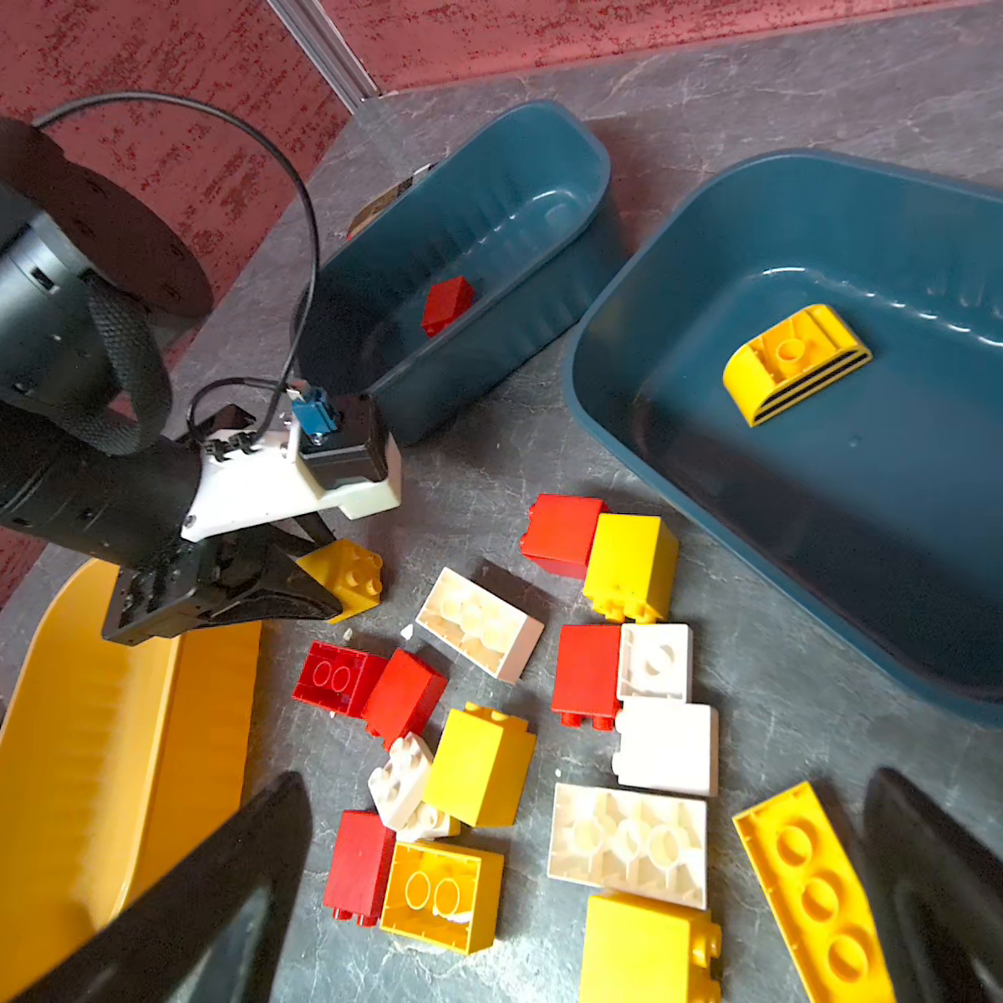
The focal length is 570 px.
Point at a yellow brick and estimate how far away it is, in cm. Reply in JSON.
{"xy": [638, 548], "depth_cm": 25.8}
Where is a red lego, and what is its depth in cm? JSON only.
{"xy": [364, 844], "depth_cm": 27.5}
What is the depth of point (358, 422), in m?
0.251
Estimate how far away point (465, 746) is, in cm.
25.6
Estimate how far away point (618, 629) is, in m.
0.264
